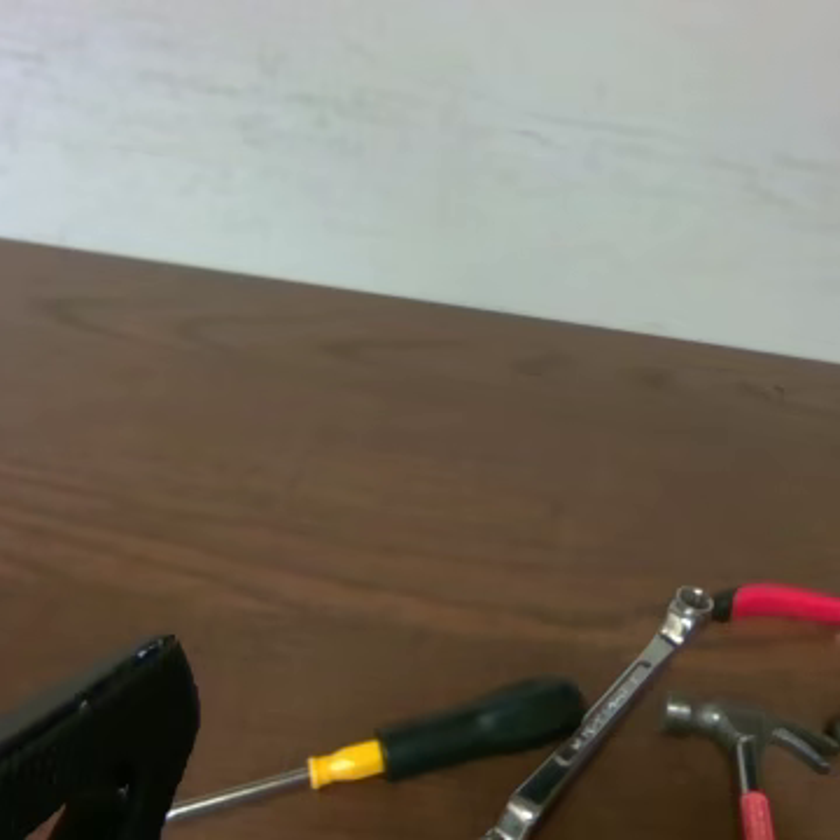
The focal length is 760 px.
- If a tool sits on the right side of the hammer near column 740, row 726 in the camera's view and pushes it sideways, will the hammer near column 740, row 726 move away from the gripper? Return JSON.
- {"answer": "no"}
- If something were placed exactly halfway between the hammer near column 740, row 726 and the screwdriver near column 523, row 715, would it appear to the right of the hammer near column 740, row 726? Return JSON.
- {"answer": "no"}
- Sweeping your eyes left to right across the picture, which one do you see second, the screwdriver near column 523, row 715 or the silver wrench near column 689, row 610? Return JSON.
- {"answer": "the silver wrench"}
